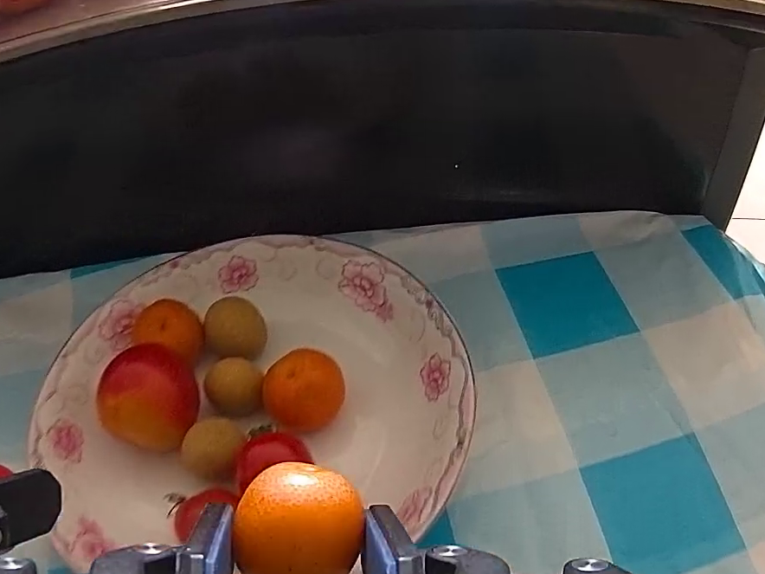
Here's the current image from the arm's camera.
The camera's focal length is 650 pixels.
Operator: If the blue-and-white checked cloth near 649,430 were pushed to the left in the image, would it end up nearer the photo's centre?
Robot: yes
Operator: Taking min over x of the image's centre point and the blue-and-white checked cloth near 649,430, which would be picked, the object or the centre?
Robot: the centre
